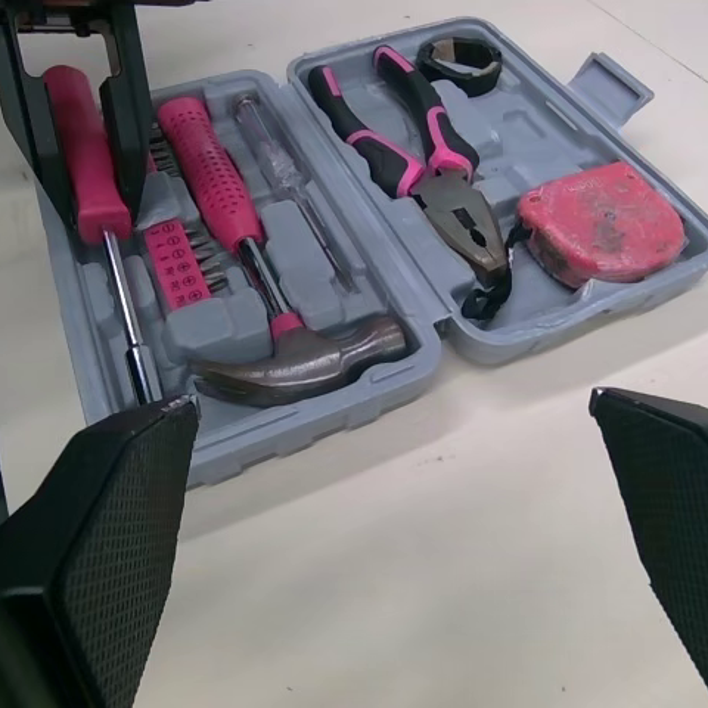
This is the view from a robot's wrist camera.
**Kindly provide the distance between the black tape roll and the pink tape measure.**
5.9 inches

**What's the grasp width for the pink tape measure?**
2.4 inches

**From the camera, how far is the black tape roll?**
12.9 inches

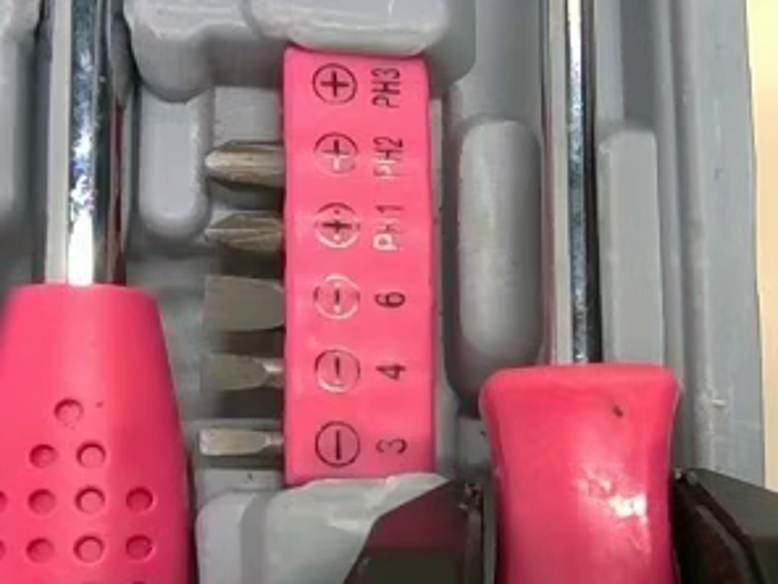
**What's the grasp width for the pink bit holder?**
0.7 inches

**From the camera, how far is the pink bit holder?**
4.5 inches

